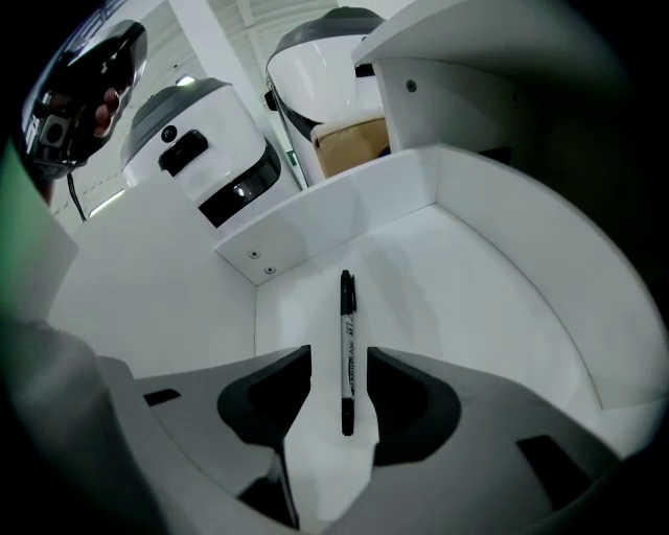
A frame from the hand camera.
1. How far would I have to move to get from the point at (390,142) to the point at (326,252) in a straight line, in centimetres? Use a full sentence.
A straight line from the point at (390,142) to the point at (326,252) would be 16.6 cm long.
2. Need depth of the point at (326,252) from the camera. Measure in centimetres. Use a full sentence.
Judging by eye, the point at (326,252) is 20.6 cm from the camera.
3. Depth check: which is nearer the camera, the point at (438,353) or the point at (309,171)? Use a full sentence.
Between the point at (438,353) and the point at (309,171), the one more in the foreground is the point at (438,353).
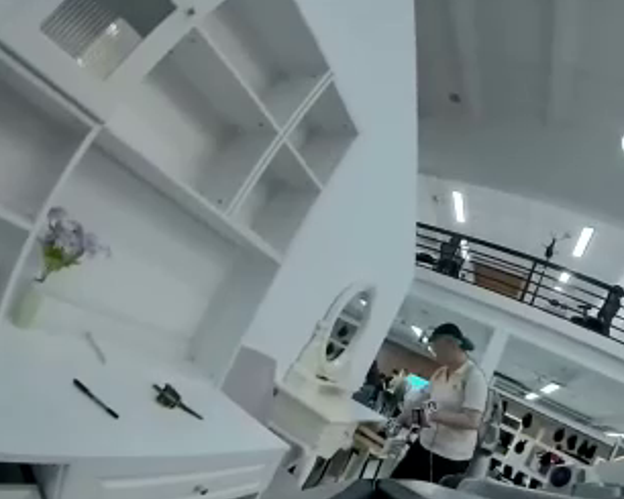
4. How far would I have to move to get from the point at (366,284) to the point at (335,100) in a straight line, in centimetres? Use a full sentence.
A straight line from the point at (366,284) to the point at (335,100) would be 129.6 cm long.
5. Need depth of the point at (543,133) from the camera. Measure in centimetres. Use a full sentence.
Judging by eye, the point at (543,133) is 412.4 cm from the camera.
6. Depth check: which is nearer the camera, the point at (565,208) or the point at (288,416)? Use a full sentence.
Between the point at (565,208) and the point at (288,416), the one more in the foreground is the point at (288,416).
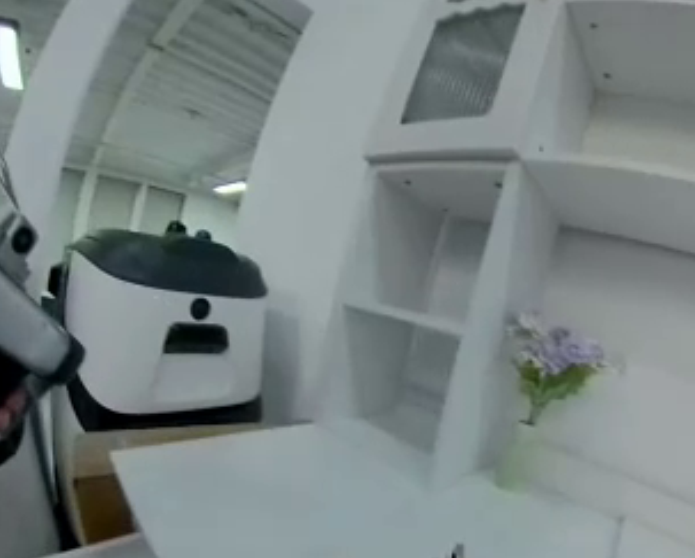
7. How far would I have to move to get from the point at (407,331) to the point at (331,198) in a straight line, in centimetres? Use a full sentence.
A straight line from the point at (407,331) to the point at (331,198) would be 62.3 cm long.
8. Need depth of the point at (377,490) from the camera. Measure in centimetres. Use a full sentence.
Judging by eye, the point at (377,490) is 44.1 cm from the camera.
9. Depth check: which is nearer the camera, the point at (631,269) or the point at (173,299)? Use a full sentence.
Between the point at (631,269) and the point at (173,299), the one more in the foreground is the point at (631,269).
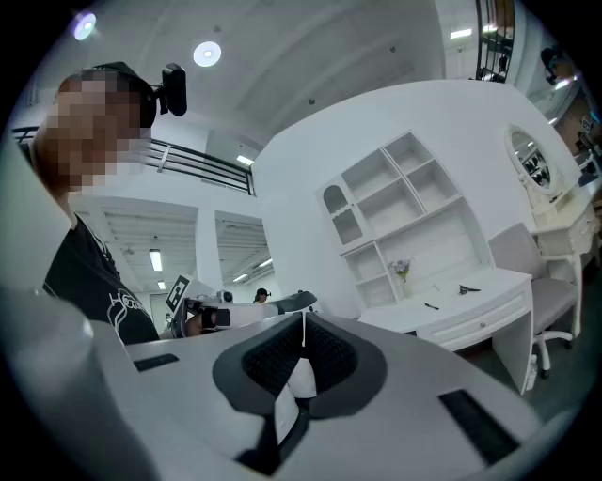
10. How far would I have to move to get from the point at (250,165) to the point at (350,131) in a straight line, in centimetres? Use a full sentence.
A straight line from the point at (250,165) to the point at (350,131) would be 235.5 cm long.
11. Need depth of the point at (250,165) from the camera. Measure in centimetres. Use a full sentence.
Judging by eye, the point at (250,165) is 289.1 cm from the camera.
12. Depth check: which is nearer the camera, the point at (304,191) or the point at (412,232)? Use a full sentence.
Between the point at (304,191) and the point at (412,232), the one more in the foreground is the point at (412,232).
